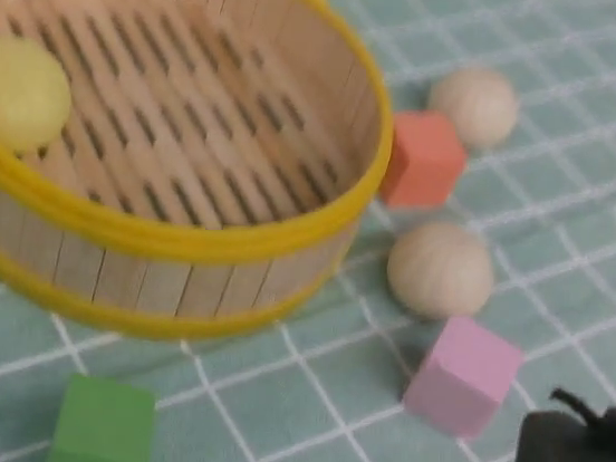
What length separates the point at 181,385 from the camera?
0.419 metres

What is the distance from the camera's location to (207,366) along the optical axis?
1.408 feet

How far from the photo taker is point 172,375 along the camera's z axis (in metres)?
0.421

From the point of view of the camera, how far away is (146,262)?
0.396m

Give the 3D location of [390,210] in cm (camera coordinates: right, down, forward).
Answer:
(4.3, -1.1, 53.9)

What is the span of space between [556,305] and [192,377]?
0.671 ft

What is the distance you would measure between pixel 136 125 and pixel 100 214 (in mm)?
108

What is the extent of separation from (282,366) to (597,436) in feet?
1.105

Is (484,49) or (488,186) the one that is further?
(484,49)

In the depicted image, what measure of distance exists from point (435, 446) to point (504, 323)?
0.092m

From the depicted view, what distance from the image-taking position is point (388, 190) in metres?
0.535

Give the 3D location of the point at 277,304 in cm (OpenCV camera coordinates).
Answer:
(-1.4, 3.2, 44.6)

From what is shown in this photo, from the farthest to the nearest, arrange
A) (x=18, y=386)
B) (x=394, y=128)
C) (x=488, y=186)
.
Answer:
(x=488, y=186) → (x=394, y=128) → (x=18, y=386)

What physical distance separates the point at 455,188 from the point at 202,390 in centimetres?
21.3

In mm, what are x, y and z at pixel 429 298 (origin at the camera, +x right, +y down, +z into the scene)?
(56, 32, 481)

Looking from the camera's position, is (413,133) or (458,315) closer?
(458,315)

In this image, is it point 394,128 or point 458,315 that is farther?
point 394,128

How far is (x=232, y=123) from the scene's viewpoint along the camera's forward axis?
0.503 m

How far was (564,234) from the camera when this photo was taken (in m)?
0.569

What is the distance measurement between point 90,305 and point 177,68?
6.15 inches

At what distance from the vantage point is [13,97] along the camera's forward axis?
1.373ft

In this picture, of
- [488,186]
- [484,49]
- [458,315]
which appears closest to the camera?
[458,315]

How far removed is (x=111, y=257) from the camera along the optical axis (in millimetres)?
396
